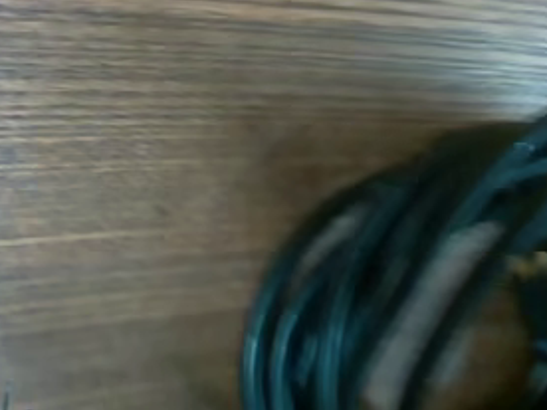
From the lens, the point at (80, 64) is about 13.6 cm away.
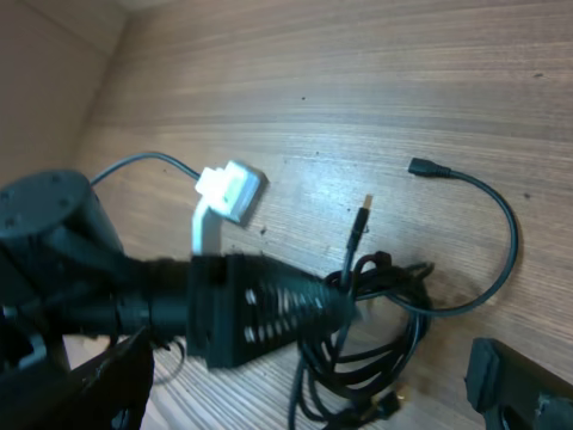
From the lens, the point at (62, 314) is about 25.8 cm away.
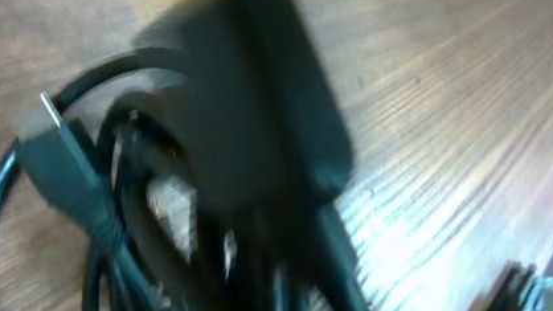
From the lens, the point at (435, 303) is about 30.8 cm away.
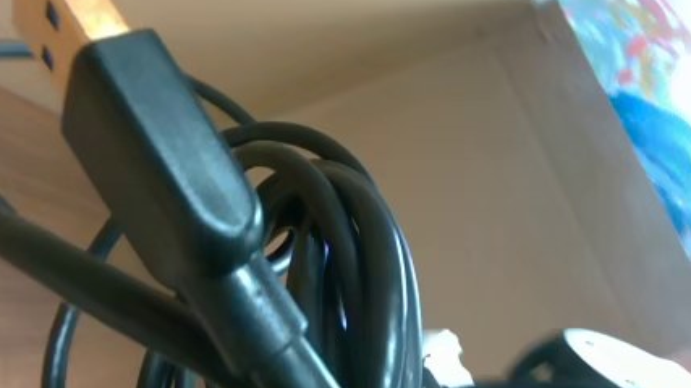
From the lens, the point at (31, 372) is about 46.1 cm away.
